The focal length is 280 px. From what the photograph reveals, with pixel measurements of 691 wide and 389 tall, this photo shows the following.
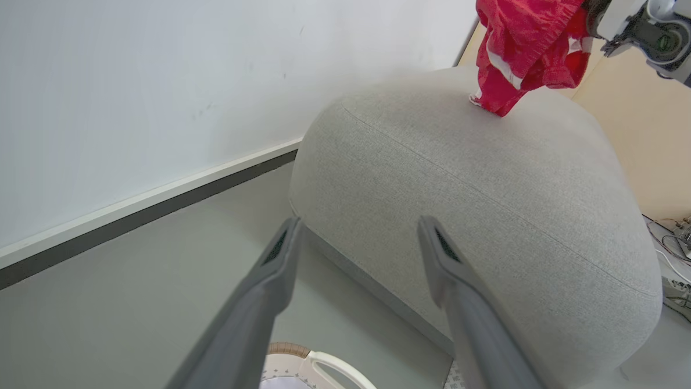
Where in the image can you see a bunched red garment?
[527,34]

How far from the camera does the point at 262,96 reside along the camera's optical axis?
61.6 centimetres

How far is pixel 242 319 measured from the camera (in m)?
0.066

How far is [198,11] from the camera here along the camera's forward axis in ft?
1.381

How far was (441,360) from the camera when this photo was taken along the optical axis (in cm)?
50.1

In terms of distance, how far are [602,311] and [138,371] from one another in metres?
0.596

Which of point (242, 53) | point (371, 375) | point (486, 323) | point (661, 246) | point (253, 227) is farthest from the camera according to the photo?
point (661, 246)

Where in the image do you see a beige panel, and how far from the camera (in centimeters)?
(667, 143), 112.8 centimeters

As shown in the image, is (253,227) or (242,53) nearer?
(242,53)

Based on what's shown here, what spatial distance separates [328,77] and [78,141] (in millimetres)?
546

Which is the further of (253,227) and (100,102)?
(253,227)

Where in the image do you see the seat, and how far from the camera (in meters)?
(475, 213), 0.353 meters

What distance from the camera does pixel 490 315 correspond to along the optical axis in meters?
0.063

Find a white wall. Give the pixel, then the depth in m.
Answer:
(156,68), 0.418 m

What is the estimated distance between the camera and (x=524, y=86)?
416 mm

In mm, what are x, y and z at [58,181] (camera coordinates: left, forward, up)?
(405, 392, 18)

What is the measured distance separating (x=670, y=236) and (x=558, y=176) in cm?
147.3

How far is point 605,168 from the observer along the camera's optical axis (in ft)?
1.465

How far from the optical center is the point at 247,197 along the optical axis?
686 millimetres

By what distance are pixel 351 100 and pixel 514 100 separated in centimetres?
27.2

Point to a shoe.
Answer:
[687,309]

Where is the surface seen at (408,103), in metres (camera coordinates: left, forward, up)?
(-0.101, 0.449, 0.143)
